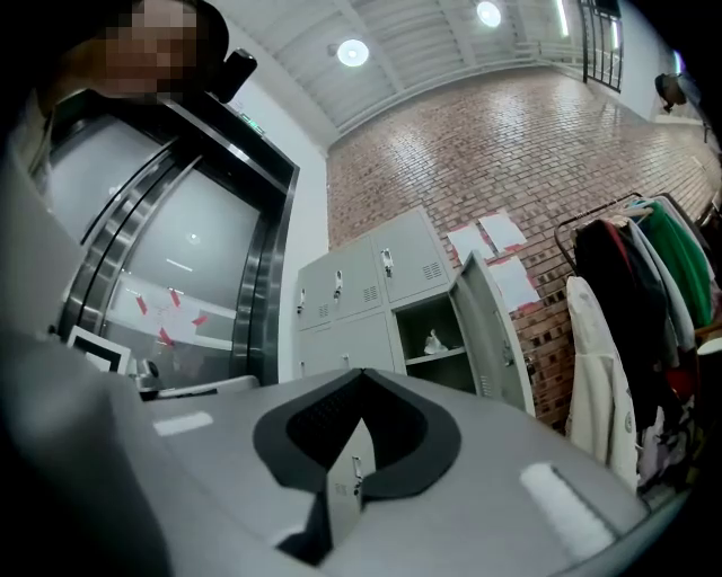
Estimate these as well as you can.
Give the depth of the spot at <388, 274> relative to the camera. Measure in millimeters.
~752 mm
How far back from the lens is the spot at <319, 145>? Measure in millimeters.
~2741 mm
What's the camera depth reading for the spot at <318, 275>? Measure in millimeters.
~1011 mm
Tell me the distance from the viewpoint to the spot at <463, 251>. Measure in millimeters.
~971 mm
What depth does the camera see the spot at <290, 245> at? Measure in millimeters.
~1227 mm
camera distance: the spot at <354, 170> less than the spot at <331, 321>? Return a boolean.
False
